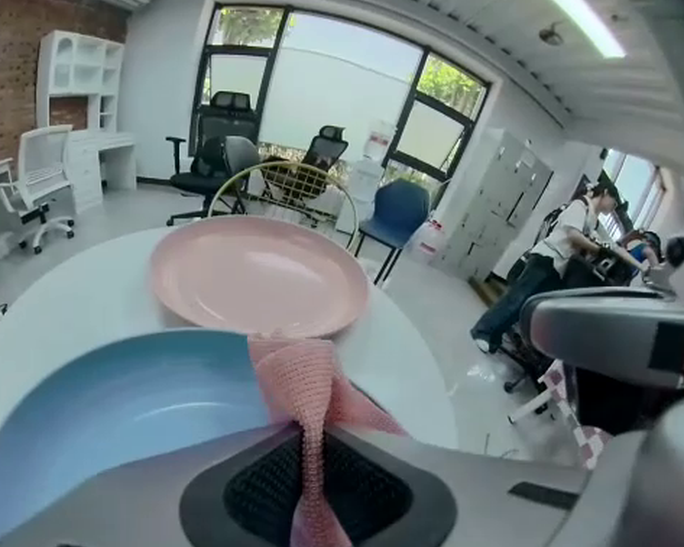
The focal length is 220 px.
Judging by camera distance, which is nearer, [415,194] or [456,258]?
[415,194]

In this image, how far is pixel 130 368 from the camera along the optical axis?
9.3 centimetres

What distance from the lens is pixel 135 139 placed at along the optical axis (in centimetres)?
178.3

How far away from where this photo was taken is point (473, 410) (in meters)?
1.090

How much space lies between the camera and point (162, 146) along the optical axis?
2.117 meters

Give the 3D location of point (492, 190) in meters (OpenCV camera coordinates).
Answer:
(1.713, -0.987, 2.300)

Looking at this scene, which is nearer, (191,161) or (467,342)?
(467,342)

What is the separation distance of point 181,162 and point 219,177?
132.5cm

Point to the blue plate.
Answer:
(103, 410)

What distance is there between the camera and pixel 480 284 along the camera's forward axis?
107.10 inches

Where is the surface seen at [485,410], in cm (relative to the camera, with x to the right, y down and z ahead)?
(94.3, 81.2, 111.8)

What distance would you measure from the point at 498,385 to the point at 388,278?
1.261 m

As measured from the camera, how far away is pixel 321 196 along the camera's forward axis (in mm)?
2735

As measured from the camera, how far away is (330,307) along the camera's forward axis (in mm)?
259

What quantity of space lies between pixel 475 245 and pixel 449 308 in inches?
44.46

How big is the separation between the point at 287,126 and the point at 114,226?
7.220ft

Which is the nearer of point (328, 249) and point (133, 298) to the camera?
point (133, 298)

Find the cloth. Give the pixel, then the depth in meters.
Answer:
[308, 417], 0.073 meters

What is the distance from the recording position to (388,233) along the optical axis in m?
1.660
